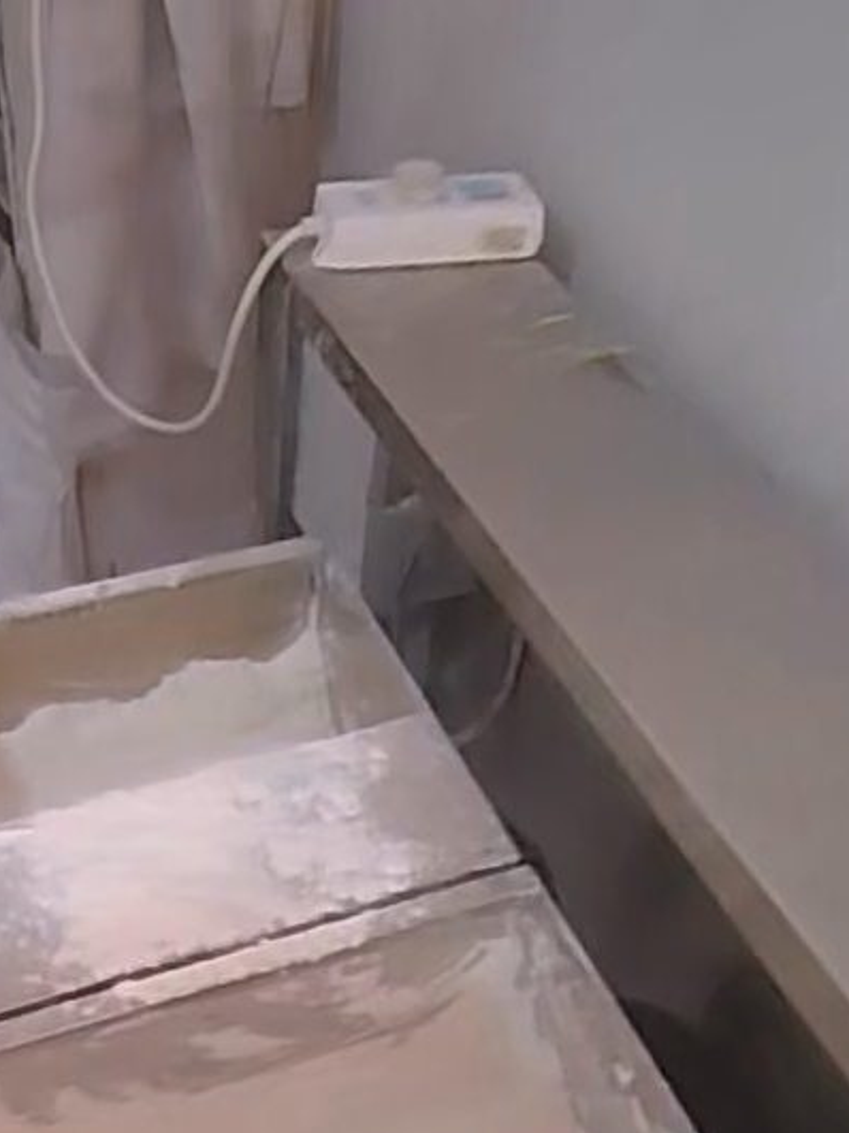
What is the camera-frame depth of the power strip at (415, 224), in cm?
86.4
